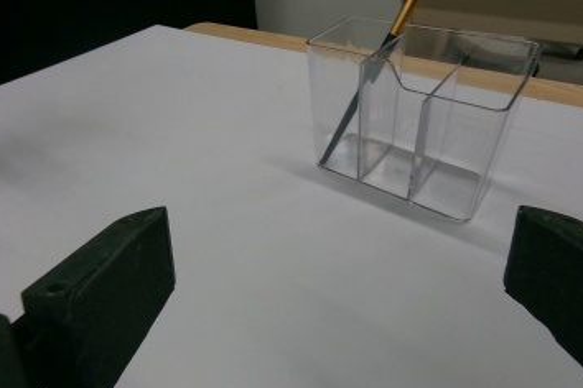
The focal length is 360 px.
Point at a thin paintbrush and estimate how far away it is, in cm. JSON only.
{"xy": [397, 28], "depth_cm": 23.8}
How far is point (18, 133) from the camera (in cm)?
37.8
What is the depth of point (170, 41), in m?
0.560
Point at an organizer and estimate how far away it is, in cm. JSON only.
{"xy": [453, 102], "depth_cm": 19.1}
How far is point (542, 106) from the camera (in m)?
0.336
